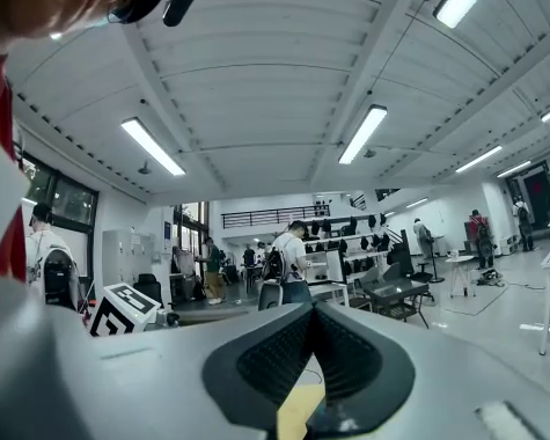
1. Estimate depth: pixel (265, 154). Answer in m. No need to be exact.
I'd estimate 2.83 m.
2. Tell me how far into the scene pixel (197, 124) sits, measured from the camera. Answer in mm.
Approximately 2034 mm.
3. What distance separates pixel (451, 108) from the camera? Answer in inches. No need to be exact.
It's 55 in away.
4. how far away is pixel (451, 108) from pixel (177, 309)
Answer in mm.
Somewhere around 6157 mm.
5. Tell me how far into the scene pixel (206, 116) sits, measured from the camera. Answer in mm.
That's 1923 mm.
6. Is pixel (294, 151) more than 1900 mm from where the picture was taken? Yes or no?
Yes.
